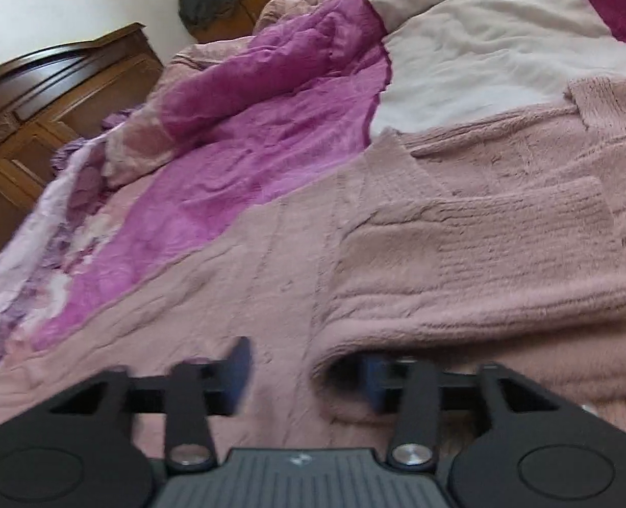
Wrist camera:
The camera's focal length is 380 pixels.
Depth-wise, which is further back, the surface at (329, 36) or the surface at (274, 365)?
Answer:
The surface at (329, 36).
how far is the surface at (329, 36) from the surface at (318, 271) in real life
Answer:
17.0 inches.
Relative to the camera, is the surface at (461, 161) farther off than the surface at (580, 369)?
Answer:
Yep.
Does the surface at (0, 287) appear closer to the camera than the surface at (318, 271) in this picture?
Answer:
Nope.
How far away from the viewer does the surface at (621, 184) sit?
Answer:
5.3 inches.
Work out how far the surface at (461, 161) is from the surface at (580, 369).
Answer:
6.3 inches.
